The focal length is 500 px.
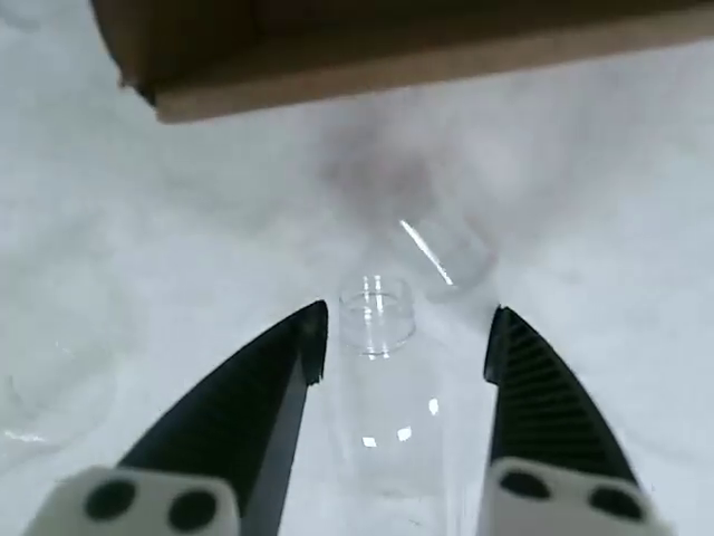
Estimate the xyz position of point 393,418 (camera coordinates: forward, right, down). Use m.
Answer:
(0.186, 0.010, 0.055)

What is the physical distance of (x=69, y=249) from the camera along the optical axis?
16.8 centimetres

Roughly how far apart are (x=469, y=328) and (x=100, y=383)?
0.139 meters

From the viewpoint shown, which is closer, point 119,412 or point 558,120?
point 558,120

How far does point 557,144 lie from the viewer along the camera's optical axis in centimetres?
13.9

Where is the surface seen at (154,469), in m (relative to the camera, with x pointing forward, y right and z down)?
(0.080, -0.033, 0.032)

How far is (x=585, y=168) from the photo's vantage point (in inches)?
5.52

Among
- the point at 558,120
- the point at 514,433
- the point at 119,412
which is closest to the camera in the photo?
the point at 514,433

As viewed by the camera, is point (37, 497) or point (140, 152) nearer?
point (140, 152)

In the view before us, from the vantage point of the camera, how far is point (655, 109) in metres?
0.134

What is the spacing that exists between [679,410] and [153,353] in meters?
0.183

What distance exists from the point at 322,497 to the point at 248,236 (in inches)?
4.59

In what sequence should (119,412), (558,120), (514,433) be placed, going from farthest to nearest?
1. (119,412)
2. (558,120)
3. (514,433)

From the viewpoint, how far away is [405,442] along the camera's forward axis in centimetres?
19.0

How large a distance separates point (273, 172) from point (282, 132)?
12 mm

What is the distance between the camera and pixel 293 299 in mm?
168

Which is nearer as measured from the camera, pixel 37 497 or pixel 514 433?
pixel 514 433

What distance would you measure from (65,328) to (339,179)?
116mm

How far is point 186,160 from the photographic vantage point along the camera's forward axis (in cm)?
15.2

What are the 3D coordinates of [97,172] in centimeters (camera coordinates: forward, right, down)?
(15.6, -8.3, -3.0)

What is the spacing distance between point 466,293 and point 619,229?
48 millimetres

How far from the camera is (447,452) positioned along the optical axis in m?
0.190

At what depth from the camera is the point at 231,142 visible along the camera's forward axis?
148 mm
